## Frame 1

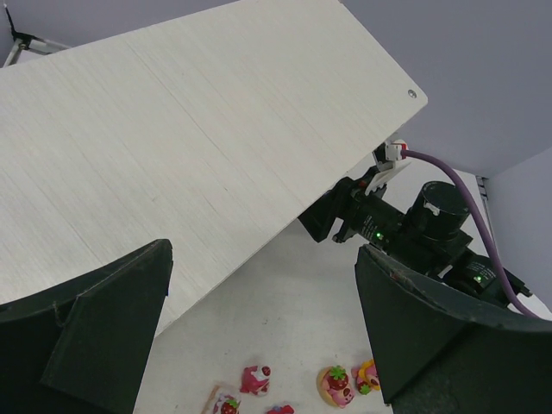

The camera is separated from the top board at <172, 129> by 24.7 cm.
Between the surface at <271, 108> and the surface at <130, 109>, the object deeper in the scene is the surface at <271, 108>.
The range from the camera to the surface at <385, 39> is 59.3 cm.
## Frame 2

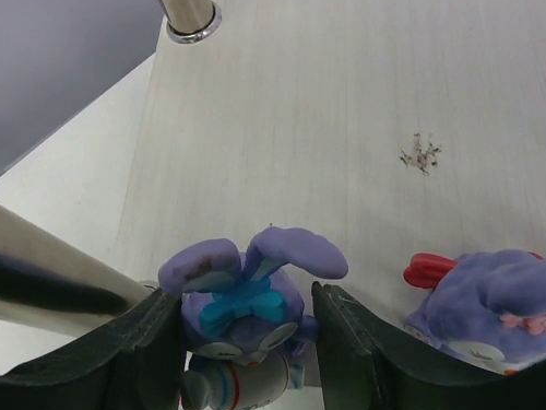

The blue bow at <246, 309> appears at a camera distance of 11.0 cm.
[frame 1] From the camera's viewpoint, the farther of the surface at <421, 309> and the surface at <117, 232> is the surface at <117, 232>.
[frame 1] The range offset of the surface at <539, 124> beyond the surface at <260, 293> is 19.1 cm.
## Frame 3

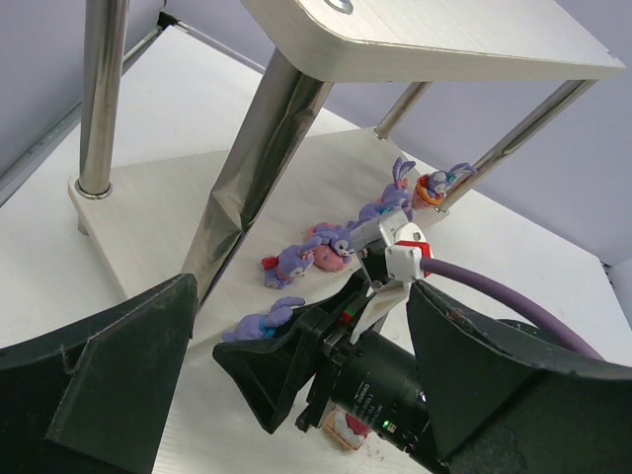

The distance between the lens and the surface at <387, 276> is 21.5 cm.
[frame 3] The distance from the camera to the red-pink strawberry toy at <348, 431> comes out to 38.4 cm.
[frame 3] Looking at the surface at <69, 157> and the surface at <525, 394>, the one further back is the surface at <69, 157>.
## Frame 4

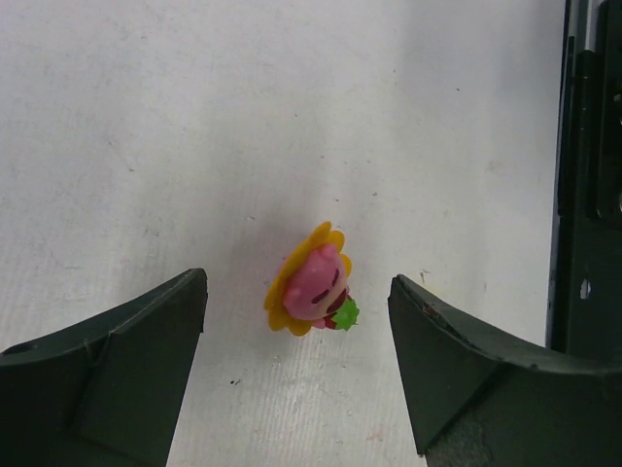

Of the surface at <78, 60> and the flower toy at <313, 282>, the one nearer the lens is the flower toy at <313, 282>.
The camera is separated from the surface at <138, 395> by 9.3 cm.
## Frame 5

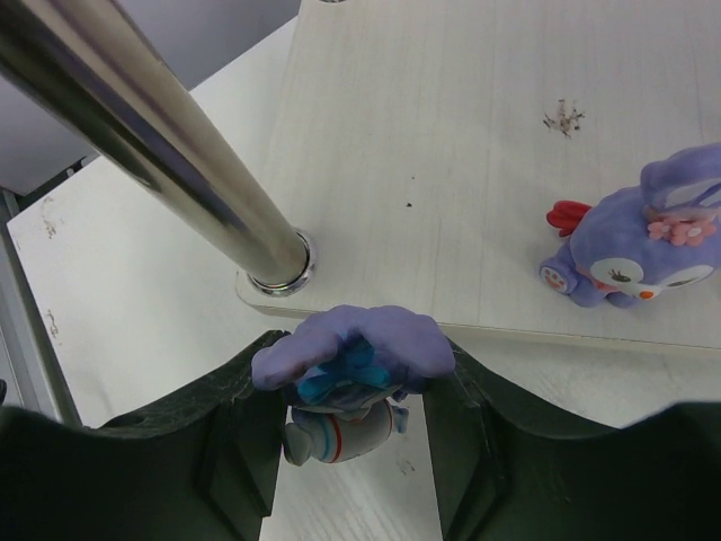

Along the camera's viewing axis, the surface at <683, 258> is 10.8 cm out.
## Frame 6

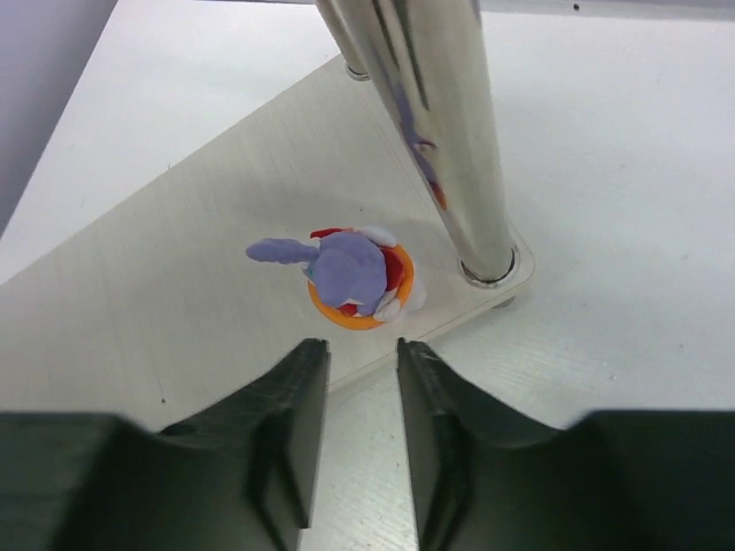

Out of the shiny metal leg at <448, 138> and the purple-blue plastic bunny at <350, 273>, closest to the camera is the shiny metal leg.
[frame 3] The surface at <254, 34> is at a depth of 71.6 cm.
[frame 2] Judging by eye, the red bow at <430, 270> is 13.2 cm from the camera.
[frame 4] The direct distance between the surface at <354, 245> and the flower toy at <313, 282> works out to 7.1 cm.
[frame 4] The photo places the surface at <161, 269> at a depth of 20.2 cm.
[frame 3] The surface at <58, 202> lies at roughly 40.6 cm from the camera.
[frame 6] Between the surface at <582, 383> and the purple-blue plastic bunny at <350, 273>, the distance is 16.7 cm.
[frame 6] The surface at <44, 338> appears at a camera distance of 32.8 cm.
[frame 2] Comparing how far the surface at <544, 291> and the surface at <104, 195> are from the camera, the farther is the surface at <104, 195>.
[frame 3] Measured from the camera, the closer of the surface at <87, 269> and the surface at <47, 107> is the surface at <87, 269>.
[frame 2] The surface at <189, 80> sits 21.7 cm from the camera.
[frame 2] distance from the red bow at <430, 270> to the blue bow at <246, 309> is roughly 6.0 cm
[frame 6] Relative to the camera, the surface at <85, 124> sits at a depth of 48.4 cm.
